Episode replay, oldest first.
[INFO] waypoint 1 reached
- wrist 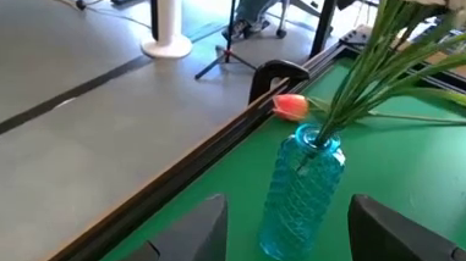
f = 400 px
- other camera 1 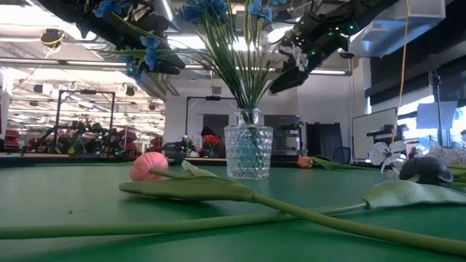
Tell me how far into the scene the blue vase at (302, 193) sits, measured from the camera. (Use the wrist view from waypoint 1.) roughly 0.31 m
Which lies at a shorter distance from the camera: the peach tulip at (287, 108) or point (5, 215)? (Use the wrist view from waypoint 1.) the peach tulip at (287, 108)
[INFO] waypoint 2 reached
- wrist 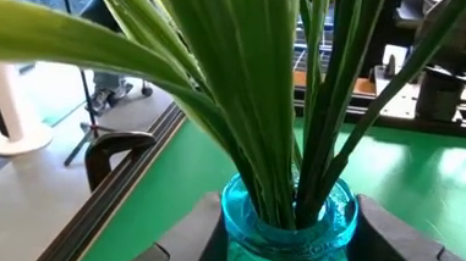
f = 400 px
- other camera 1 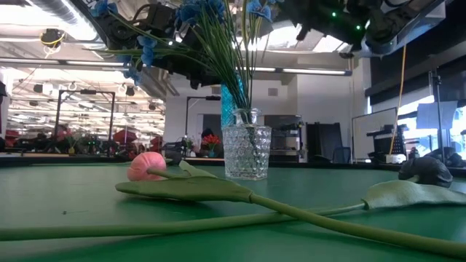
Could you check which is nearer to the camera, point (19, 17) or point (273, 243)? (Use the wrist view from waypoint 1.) point (273, 243)
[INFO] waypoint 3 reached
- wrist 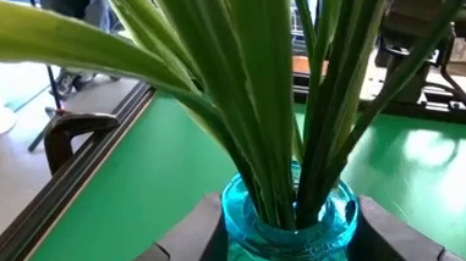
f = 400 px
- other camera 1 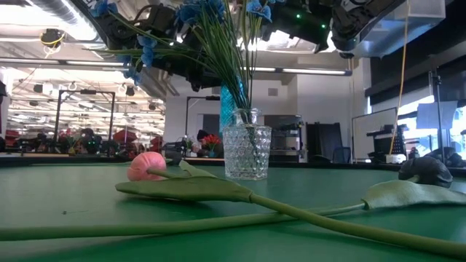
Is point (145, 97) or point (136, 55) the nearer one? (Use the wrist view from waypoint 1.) point (145, 97)
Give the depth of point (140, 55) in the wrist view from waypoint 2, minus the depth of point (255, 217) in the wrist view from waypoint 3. -0.03 m
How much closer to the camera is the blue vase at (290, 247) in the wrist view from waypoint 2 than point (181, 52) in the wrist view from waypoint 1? 2.23 m
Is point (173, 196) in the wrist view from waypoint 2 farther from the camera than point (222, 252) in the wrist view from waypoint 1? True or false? true
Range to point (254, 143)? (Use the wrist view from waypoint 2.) roughly 0.08 m
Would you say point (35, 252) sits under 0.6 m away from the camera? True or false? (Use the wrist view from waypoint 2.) false
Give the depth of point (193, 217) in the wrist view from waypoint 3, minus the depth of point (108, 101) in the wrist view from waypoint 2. -2.28 m
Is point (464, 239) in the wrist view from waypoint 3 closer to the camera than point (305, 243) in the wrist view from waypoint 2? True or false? false
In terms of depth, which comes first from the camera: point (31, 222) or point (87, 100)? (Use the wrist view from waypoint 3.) point (31, 222)
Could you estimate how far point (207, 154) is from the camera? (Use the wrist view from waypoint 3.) roughly 0.47 m
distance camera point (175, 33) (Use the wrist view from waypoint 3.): roughly 0.07 m
